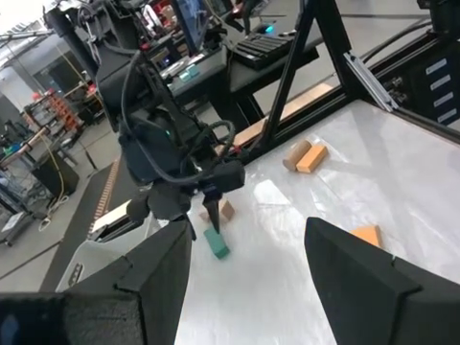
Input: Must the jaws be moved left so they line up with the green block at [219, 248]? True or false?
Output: True
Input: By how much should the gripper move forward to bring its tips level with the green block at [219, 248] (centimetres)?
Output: To be level with the green block at [219, 248], the gripper must still advance 34.6 cm.
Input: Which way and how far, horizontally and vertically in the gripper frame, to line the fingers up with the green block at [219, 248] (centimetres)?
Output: The sideways and vertical offset from the gripper's axis to the green block at [219, 248] is 1.4 cm left and 23.5 cm down.
